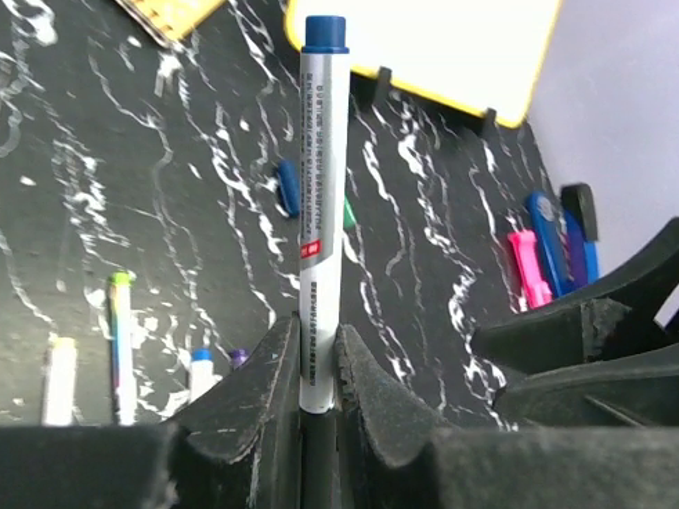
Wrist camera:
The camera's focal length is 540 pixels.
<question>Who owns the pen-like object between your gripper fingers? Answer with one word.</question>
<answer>Unknown</answer>
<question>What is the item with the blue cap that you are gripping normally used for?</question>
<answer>It is normally used for writing or drawing.</answer>
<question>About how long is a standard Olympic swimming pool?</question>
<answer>50 metres</answer>
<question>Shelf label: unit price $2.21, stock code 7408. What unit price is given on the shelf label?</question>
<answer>The unit price on the shelf label is $2.21.</answer>
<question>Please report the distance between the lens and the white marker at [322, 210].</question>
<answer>12.6cm.</answer>
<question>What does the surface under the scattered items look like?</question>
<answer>It is a dark surface with white, marble-like veins.</answer>
